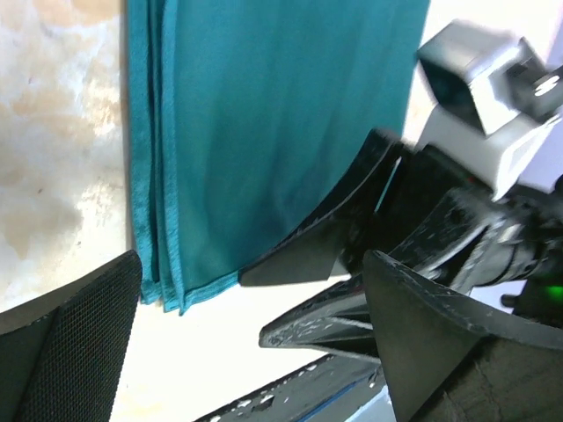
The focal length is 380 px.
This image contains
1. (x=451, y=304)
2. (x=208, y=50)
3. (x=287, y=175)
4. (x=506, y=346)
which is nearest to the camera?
(x=506, y=346)

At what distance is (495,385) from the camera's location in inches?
2.80

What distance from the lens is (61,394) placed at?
0.082 m

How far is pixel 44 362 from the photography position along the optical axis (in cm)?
7.6

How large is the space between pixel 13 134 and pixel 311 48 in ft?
0.550

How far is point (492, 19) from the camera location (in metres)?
0.439

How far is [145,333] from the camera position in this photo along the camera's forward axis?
0.201 meters

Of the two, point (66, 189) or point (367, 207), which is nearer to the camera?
point (66, 189)

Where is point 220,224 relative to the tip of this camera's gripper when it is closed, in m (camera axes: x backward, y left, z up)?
(-0.066, 0.024, 0.012)

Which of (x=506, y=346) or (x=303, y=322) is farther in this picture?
(x=303, y=322)

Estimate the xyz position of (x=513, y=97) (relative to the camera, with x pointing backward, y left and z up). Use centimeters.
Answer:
(-16.4, -9.6, 4.7)

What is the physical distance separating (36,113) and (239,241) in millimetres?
131

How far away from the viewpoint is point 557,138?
73.4cm

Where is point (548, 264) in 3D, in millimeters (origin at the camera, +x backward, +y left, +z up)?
(-227, -152, -30)

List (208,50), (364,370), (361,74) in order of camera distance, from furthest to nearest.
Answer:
(364,370) → (361,74) → (208,50)

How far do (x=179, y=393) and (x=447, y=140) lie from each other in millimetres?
217

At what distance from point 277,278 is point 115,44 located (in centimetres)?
15.4

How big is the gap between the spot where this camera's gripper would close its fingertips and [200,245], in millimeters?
68

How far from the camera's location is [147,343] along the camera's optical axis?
204 mm

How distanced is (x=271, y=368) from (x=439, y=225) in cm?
20.3

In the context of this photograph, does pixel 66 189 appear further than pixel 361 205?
No

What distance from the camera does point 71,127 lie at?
0.459 ft

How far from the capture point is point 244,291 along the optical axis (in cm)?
25.4

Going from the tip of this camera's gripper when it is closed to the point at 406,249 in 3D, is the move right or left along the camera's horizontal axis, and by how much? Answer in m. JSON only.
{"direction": "right", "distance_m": 0.069}

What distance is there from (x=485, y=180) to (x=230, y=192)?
128 mm

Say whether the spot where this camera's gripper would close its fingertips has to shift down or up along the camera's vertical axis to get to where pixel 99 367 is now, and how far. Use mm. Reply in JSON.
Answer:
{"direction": "down", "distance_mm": 25}

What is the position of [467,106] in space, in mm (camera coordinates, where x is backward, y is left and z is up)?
(-173, -82, 46)
